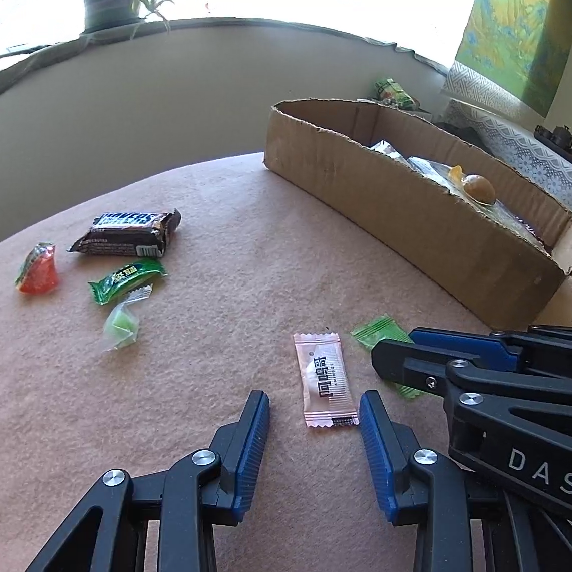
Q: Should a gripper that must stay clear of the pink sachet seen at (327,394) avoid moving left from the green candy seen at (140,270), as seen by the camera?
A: no
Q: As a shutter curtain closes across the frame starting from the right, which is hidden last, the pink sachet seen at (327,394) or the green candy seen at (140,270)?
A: the green candy
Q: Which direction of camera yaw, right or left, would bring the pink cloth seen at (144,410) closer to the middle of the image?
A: left
